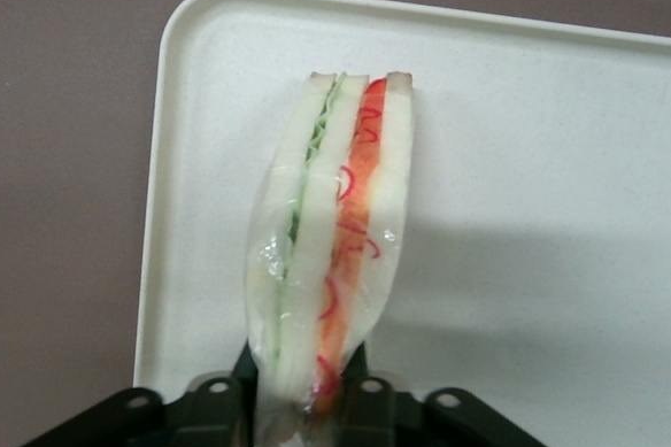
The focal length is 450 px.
Query: How would the gripper need to translate, in its own coordinates, for its tips to touch the sandwich seen at (330, 238)?
[A] 0.01m right, 0.05m down and 0.02m back
[B] 0.01m right, 0.05m up and 0.02m back
Result: [B]
